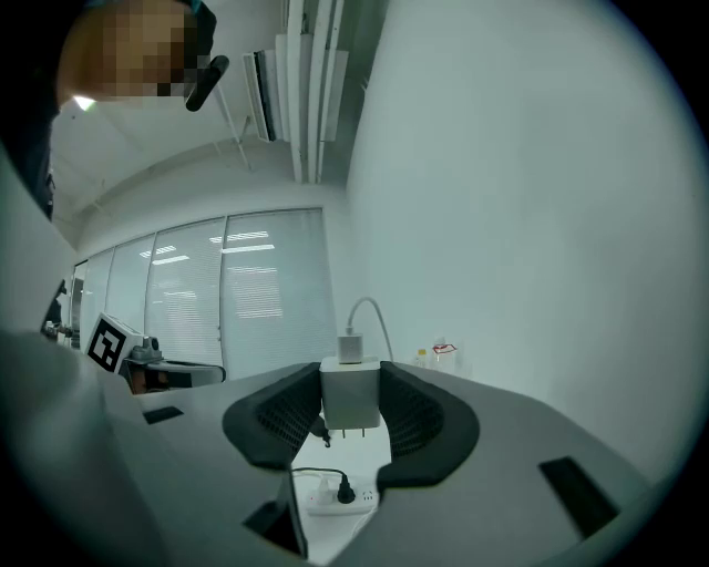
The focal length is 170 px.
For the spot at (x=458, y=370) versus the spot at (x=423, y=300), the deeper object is the spot at (x=423, y=300).
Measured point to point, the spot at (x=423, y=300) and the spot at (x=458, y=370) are 27.3 cm apart.
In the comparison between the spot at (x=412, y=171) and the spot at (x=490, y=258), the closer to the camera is the spot at (x=490, y=258).
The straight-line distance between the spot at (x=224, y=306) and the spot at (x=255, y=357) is 57.5 cm.
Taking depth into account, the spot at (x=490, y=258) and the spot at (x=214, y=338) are 199.6 cm apart.
